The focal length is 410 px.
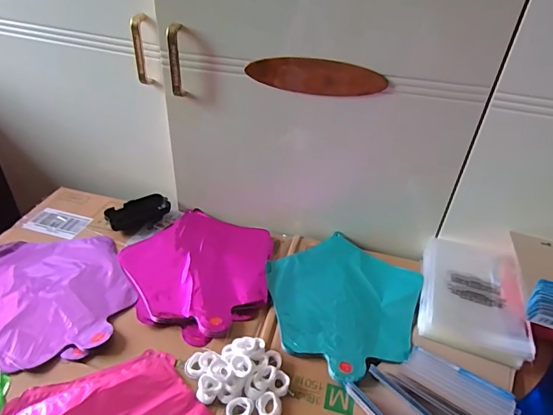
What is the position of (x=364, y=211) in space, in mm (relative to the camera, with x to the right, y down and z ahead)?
(158, 7, 740)

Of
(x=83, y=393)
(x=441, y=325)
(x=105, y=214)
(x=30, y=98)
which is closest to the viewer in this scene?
(x=83, y=393)

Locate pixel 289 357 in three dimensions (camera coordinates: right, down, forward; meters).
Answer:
(0.017, 0.191, 0.524)

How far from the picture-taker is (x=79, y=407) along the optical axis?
0.455 meters

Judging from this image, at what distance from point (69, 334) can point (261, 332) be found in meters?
0.249

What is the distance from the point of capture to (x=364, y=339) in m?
0.549

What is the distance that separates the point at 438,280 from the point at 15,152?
38.64 inches

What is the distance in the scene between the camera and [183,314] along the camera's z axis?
56.7 cm

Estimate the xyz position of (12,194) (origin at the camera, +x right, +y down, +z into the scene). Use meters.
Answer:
(-0.651, -0.031, 1.000)

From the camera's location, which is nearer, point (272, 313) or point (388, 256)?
point (272, 313)

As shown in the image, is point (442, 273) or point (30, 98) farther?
point (30, 98)

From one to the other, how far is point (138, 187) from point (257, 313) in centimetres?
68.8

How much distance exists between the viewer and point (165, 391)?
0.475 metres

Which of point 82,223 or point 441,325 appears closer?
point 441,325

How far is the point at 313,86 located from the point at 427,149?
0.249 m

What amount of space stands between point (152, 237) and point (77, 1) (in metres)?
1.592

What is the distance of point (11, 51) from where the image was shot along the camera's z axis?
2.871 ft

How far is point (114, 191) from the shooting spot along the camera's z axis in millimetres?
1121

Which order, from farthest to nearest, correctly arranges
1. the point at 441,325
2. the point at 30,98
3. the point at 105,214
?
the point at 30,98 → the point at 105,214 → the point at 441,325

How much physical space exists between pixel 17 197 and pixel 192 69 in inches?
26.65

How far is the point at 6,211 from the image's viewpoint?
0.978 meters

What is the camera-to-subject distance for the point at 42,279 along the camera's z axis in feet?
1.985

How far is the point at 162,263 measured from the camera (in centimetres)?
64.1
